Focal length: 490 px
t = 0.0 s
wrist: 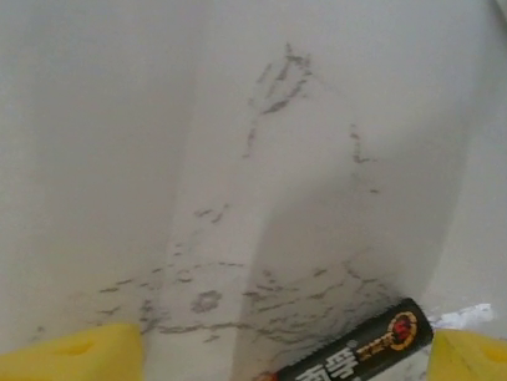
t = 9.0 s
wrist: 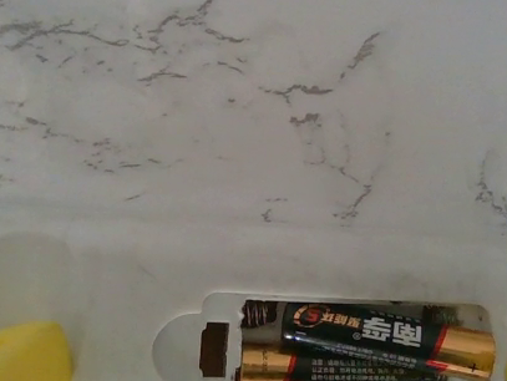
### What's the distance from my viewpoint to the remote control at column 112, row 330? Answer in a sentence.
The depth of the remote control at column 112, row 330 is 9.6 cm.

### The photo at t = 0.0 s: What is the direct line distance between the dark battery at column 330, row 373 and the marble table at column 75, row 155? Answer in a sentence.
The marble table at column 75, row 155 lies at a distance from the dark battery at column 330, row 373 of about 6.2 cm.

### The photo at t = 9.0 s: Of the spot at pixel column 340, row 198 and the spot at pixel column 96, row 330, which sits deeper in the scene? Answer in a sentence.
From the camera's viewpoint, the farther of the spot at pixel column 340, row 198 and the spot at pixel column 96, row 330 is the spot at pixel column 340, row 198.

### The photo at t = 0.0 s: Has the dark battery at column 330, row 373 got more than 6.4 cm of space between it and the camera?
Yes

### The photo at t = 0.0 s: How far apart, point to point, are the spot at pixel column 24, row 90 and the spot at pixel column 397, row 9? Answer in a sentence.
Between the spot at pixel column 24, row 90 and the spot at pixel column 397, row 9, the distance is 6.9 cm.

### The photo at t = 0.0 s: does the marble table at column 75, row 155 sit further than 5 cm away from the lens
Yes

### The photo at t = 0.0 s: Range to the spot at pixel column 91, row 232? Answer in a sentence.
The spot at pixel column 91, row 232 has a depth from the camera of 9.0 cm.

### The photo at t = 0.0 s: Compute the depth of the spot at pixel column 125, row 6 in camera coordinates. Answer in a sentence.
Looking through the camera, the spot at pixel column 125, row 6 is about 8.6 cm away.

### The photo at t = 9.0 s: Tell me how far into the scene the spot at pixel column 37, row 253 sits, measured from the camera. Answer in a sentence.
The spot at pixel column 37, row 253 has a depth from the camera of 9.4 cm.

